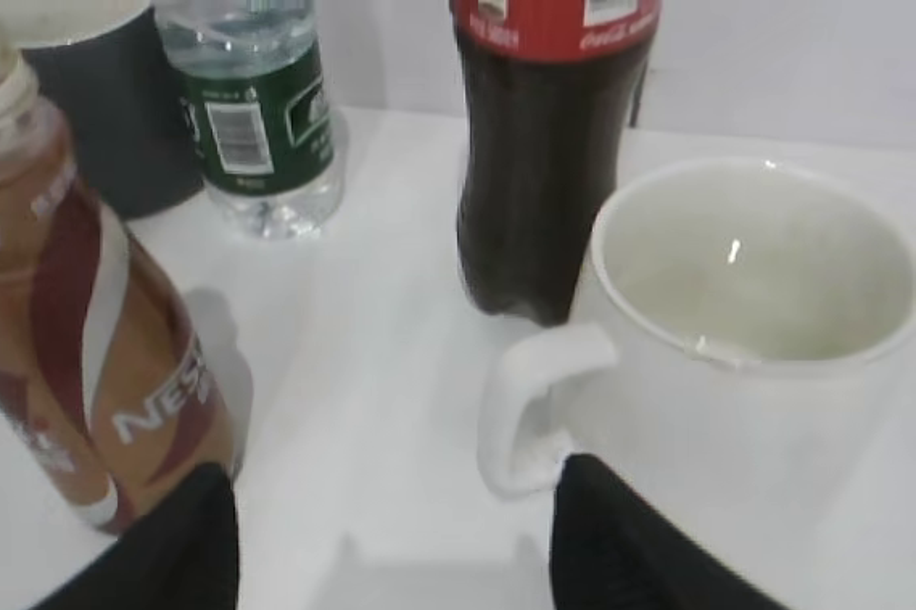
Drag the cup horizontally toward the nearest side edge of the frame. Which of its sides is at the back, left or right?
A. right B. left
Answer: B
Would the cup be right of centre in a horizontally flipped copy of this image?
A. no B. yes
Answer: A
